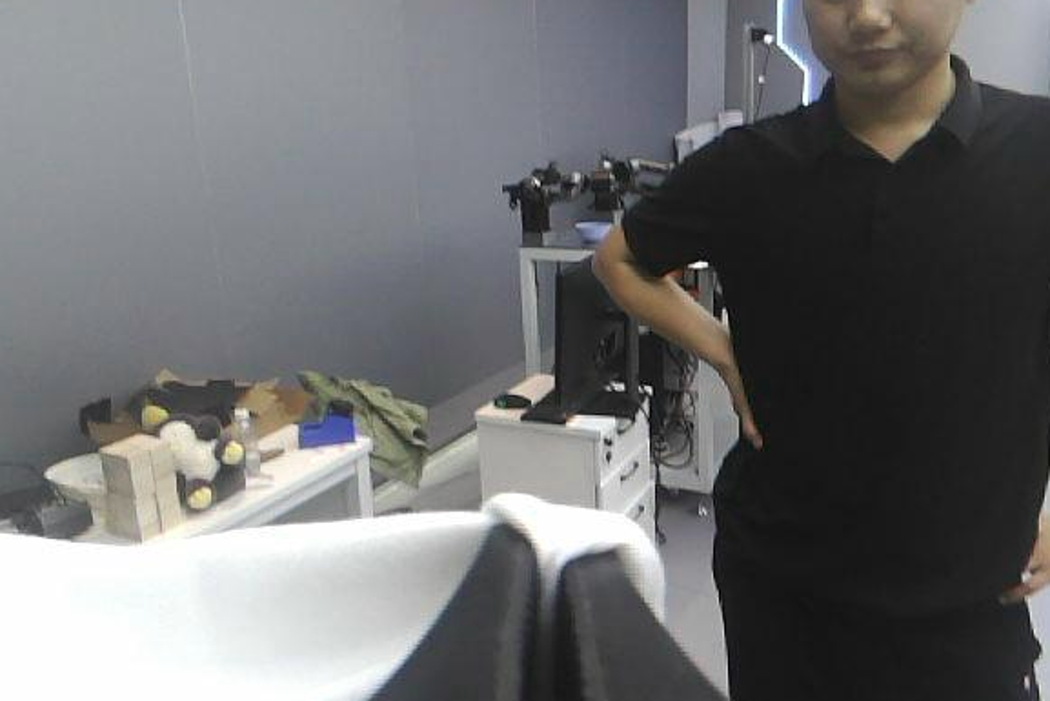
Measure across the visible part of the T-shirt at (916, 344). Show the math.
Actual span ≈ 54.7 cm
Opposite edges: (854, 138), (993, 596)
Span in pixels = √((993 − 854)² + (596 − 138)²) = 479 px
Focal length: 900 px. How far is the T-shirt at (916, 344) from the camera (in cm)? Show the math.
Depth = focal length × actual span ÷ span in pixels = 900 × 54.7 ÷ 479 = 102.8 cm
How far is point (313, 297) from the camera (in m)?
3.068
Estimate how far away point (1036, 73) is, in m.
4.319
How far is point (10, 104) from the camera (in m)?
2.172
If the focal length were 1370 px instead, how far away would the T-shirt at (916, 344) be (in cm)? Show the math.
Depth = focal length × actual span ÷ span in pixels = 1370 × 54.7 ÷ 479 = 156.4 cm
